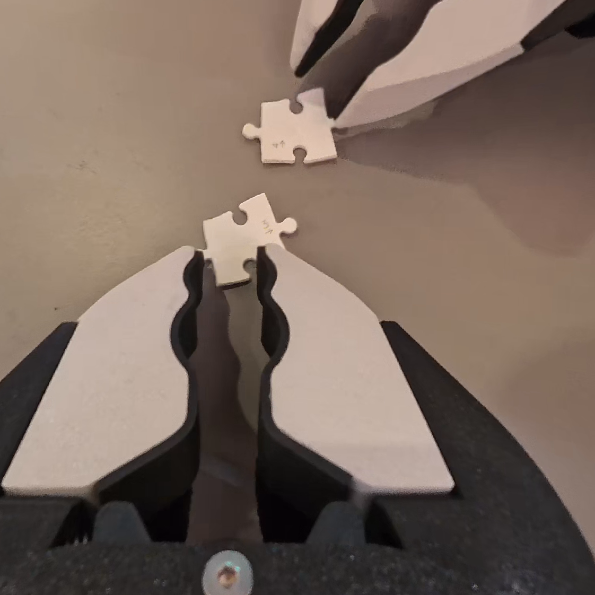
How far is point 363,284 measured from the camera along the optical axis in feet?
0.525

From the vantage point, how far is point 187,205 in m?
0.152

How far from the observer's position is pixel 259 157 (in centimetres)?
16.1

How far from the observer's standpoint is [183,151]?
0.508 ft

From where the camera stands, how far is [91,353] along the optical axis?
81 mm

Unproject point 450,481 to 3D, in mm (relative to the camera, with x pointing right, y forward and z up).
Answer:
(21, 69, -27)

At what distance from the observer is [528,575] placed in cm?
6.0

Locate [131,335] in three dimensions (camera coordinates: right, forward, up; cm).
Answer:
(-3.6, 8.6, -0.8)

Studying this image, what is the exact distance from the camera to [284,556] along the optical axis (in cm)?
5.2

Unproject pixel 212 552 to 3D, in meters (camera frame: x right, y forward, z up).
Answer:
(-0.011, 0.051, -0.031)

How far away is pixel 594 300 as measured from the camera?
0.176 meters

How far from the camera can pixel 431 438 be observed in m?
0.075
